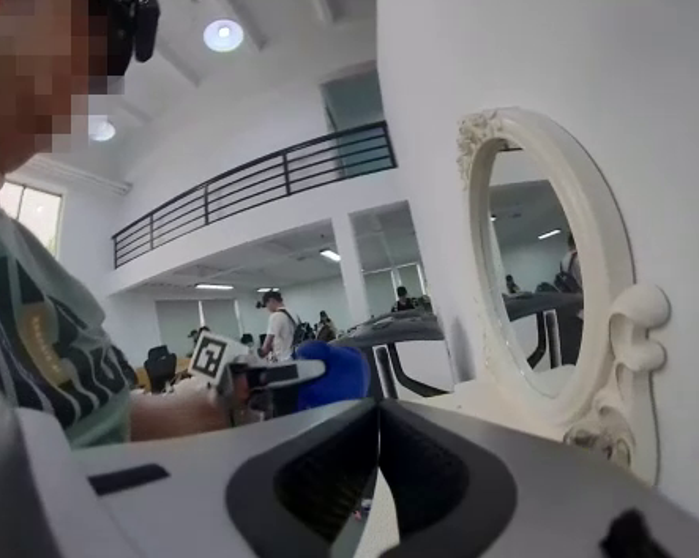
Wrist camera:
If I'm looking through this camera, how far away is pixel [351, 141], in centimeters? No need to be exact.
It's about 287 centimeters away.
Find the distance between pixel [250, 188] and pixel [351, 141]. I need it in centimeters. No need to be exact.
About 152 centimeters apart.
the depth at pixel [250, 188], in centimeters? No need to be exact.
About 315 centimeters from the camera.
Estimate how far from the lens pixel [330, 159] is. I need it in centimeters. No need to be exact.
It's about 292 centimeters away.
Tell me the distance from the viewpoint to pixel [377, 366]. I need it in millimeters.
Estimated at 1109 millimeters.
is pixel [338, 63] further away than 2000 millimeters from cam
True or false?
True.
